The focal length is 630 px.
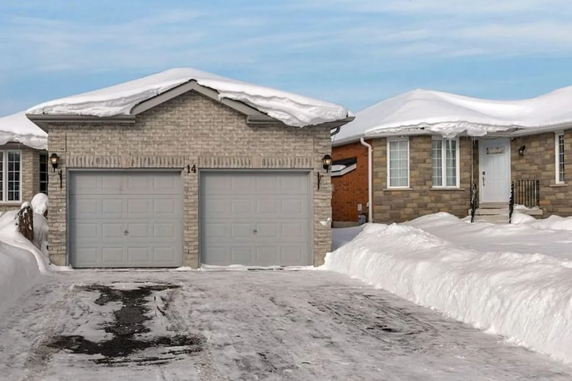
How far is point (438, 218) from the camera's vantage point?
2126cm

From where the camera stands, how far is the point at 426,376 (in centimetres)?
618

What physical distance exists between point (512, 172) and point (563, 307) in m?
16.9

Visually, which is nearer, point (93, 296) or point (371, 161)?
point (93, 296)

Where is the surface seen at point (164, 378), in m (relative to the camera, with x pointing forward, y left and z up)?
(5.68, 1.12, -1.74)

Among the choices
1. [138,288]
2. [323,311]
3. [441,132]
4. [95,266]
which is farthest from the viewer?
[441,132]

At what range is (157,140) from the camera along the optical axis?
14.4 meters

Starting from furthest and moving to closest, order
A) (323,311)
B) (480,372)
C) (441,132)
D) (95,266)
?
(441,132) → (95,266) → (323,311) → (480,372)

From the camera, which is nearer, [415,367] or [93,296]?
[415,367]

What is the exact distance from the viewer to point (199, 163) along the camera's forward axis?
14.6 m

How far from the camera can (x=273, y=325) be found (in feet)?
26.9

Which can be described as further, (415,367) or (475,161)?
(475,161)

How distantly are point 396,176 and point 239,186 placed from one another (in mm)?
9355

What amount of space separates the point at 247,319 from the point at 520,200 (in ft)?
54.8

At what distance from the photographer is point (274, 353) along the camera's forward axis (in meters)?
6.78

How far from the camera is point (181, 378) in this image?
570 centimetres

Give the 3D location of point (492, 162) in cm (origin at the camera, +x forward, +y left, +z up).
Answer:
(2382, -703, 98)

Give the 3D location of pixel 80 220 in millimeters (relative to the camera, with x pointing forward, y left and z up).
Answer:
(13987, 4751, -691)

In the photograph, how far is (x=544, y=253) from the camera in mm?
12483

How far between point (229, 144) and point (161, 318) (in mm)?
6948

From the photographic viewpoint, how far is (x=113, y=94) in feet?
47.1

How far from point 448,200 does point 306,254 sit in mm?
9199

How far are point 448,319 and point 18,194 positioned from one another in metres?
16.7
